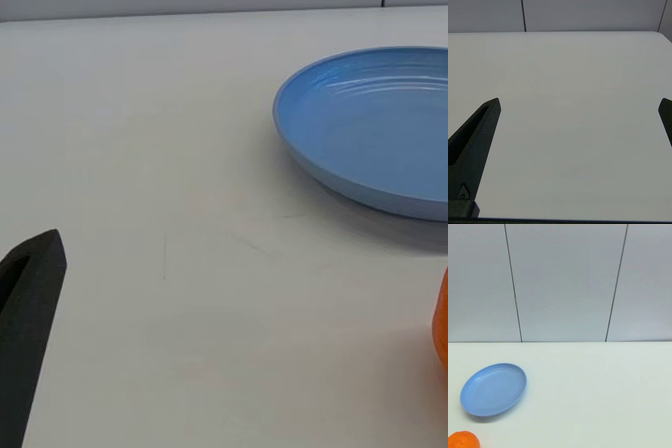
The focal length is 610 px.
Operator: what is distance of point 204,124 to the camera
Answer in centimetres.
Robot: 43.3
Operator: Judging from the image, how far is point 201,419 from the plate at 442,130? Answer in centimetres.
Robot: 26.2
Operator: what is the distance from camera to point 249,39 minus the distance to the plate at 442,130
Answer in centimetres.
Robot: 15.9
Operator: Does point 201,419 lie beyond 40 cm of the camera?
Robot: no
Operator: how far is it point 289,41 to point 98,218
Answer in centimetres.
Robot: 28.3
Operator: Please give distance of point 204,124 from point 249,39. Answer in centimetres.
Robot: 15.9
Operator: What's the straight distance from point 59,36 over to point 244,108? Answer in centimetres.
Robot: 23.4
